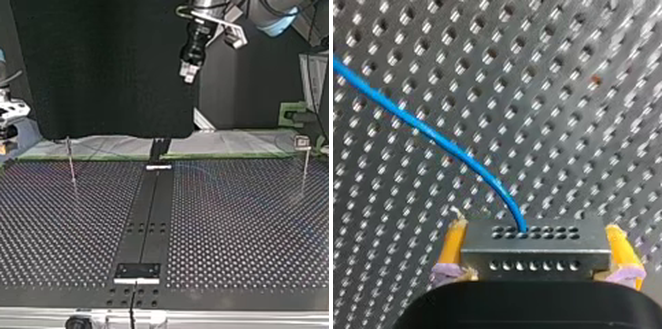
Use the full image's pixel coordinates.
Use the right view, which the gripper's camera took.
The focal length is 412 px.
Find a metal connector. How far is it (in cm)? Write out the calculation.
Position in the image: (536, 259)
Endpoints: (457, 250), (610, 248)
Span in pixels = sqrt((610 - 457)^2 + (250 - 248)^2) = 153 px
Actual span: about 4.3 cm
Depth = focal length * actual span / span in pixels = 412 * 4.3 / 153 = 11.6 cm
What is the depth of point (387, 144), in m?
0.306
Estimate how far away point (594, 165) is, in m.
0.310
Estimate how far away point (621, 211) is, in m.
0.329
